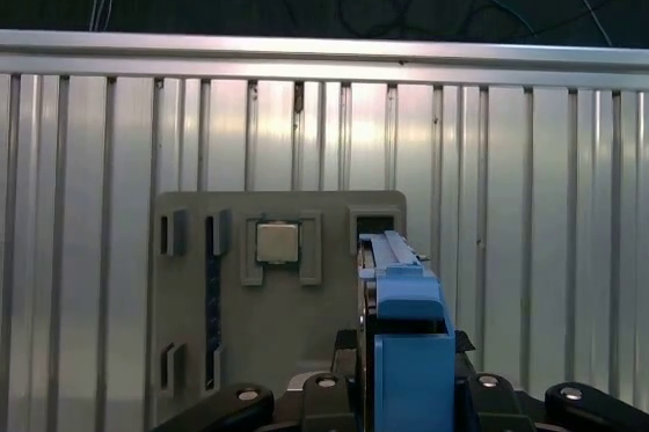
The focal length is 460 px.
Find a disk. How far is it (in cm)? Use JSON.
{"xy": [406, 348], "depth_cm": 12.0}
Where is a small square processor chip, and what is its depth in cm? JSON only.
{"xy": [276, 241], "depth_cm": 36.9}
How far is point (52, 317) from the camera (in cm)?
38.3
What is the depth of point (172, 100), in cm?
39.0
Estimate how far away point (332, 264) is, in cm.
38.1
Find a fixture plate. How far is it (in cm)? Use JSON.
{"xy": [291, 335], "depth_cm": 37.9}
